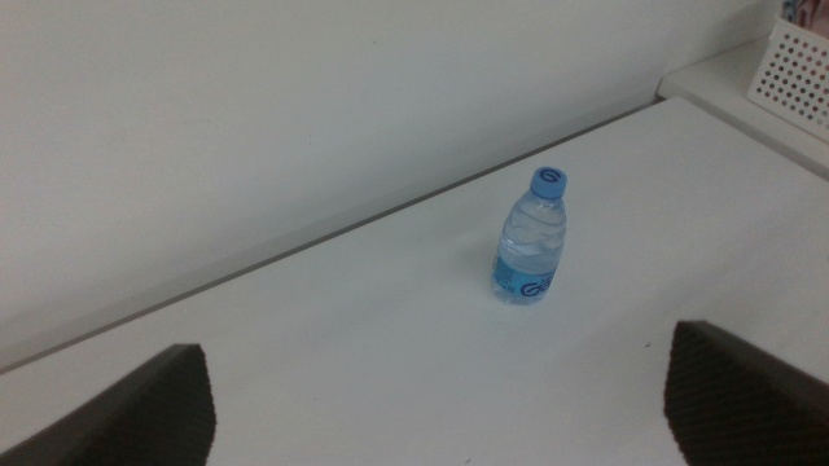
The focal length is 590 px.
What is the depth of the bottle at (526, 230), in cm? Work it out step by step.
Actual span ≈ 6.2 cm
Endpoints: (502, 225), (564, 240)
Span in the image = √((564 - 502)² + (240 - 225)²) = 64 px
Depth = focal length · actual span / span in the image = 590 · 6.2 / 64 = 57.2 cm
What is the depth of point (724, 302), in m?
0.65
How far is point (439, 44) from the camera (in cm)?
66.7
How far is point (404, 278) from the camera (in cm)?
65.8
